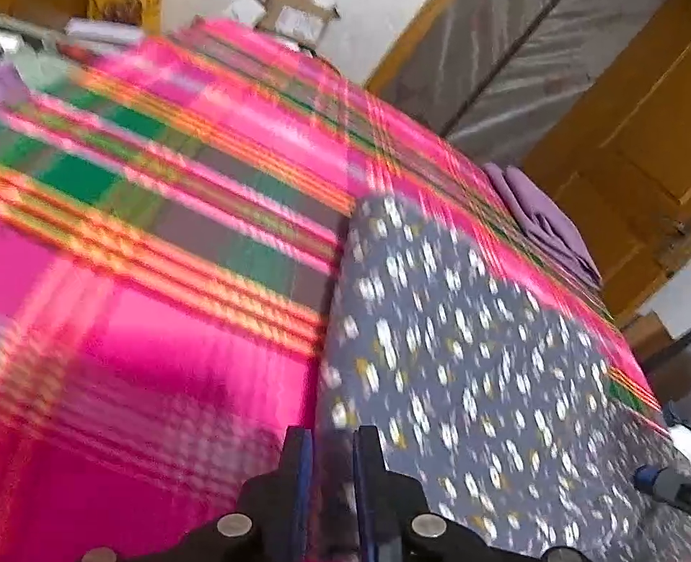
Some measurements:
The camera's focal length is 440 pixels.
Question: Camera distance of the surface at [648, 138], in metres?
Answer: 1.187 metres

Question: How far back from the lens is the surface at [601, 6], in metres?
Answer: 1.393 metres

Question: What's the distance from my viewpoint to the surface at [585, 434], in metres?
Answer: 0.239 metres

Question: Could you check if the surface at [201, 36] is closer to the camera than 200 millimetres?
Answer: No

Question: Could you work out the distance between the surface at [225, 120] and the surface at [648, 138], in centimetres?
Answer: 146.8 centimetres

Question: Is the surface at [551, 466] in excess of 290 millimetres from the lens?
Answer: No

